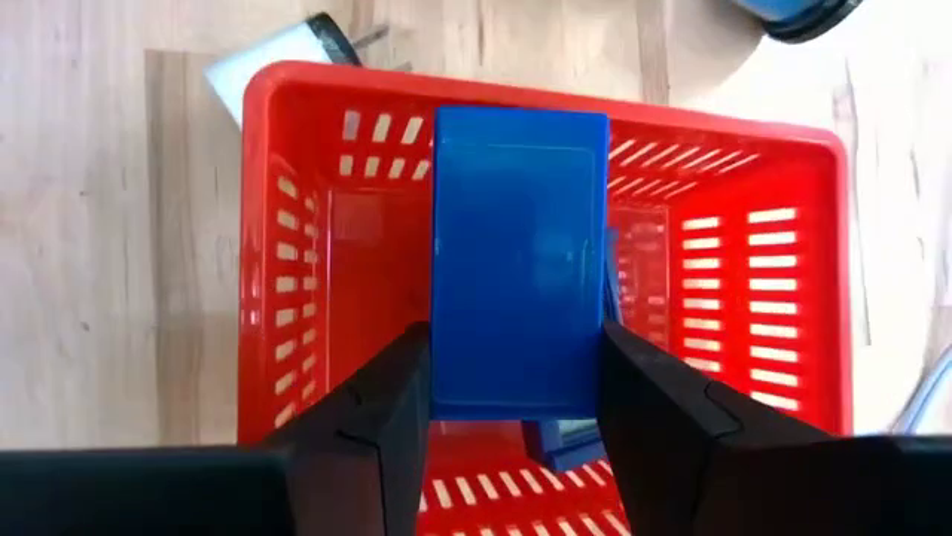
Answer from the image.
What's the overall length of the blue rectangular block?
It comes to about 2.4 inches.
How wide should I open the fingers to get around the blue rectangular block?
Probably around 1.4 inches.
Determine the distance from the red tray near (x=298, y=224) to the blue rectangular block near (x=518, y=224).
It's about 2.1 inches.
